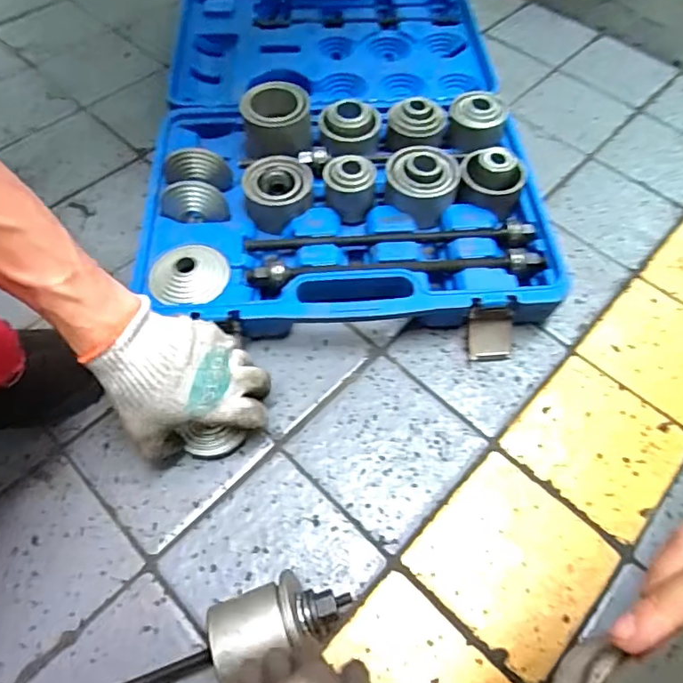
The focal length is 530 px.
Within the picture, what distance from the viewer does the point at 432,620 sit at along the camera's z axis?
0.455 metres

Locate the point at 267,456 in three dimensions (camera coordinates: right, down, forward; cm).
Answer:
(-7.4, 11.5, 53.1)

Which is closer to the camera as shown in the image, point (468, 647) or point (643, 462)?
point (468, 647)

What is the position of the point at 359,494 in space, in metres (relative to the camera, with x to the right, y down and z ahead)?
(0.018, 0.147, 0.511)

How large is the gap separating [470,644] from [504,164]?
513 mm

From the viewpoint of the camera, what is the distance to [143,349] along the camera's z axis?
44.2 cm

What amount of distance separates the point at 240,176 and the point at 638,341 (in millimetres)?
520

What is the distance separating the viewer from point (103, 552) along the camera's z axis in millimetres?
487

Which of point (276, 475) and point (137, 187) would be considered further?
point (137, 187)

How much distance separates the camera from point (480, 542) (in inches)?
19.12

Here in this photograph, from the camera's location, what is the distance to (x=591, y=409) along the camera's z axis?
55.0 centimetres

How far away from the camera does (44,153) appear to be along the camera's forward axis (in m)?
0.781

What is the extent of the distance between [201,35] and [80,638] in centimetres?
86.9

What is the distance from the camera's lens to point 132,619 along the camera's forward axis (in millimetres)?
458

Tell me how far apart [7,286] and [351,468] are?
1.086 feet

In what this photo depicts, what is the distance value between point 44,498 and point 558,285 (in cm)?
56.3

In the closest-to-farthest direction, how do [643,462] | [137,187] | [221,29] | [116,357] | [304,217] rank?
[116,357] → [643,462] → [304,217] → [137,187] → [221,29]

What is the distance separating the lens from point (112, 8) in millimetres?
1005

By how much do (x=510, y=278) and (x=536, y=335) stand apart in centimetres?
7.2

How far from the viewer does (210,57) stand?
86.2 cm

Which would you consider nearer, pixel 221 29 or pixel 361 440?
pixel 361 440

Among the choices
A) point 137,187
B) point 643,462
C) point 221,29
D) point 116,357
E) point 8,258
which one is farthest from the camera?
point 221,29

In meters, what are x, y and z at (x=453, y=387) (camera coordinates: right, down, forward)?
(0.122, 0.049, 0.568)
